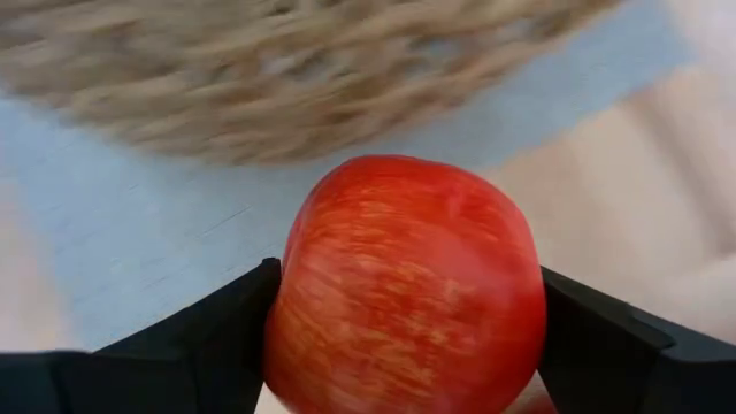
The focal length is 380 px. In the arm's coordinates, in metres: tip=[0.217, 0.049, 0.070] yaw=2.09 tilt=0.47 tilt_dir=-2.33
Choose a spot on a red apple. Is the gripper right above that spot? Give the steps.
Red apple: pixel (407, 317)
Spot straight below the gripper: (401, 272)
Gap right in the picture ≈ 0.002 m
Gap up in the picture ≈ -0.006 m
Picture right, in the arm's axes = (cos(yaw), sin(yaw)) = (cos(2.09), sin(2.09)) = (-0.496, 0.868)
Picture up, in the arm's axes = (-sin(yaw), cos(yaw)) = (-0.868, -0.496)
Move = gap right * picture right + gap up * picture up = 0.002 * (-0.496, 0.868) + (-0.006) * (-0.868, -0.496) = (0.004, 0.005) m
Goal = tip + move = (0.217, 0.049) + (0.004, 0.005) = (0.221, 0.054) m
Distance to move = sqrt(0.004^2 + 0.005^2) = 0.006 m
Lined up (within 0.02 m)? 0.006 < 0.02, so yes
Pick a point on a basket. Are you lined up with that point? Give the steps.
Basket: pixel (305, 76)
Spot straight below the gripper: (401, 272)
Gap right in the picture ≈ -0.021 m
Gap up in the picture ≈ 0.048 m
Picture right, in the arm's axes = (cos(yaw), sin(yaw)) = (cos(2.09), sin(2.09)) = (-0.496, 0.868)
Picture up, in the arm's axes = (-sin(yaw), cos(yaw)) = (-0.868, -0.496)
Move = gap right * picture right + gap up * picture up = -0.021 * (-0.496, 0.868) + 0.048 * (-0.868, -0.496) = (-0.031, -0.042) m
Goal = tip + move = (0.217, 0.049) + (-0.031, -0.042) = (0.186, 0.007) m
Distance to move = sqrt((-0.031)^2 + (-0.042)^2) = 0.052 m
Lined up (within 0.02 m)? 0.052 >= 0.02, so no
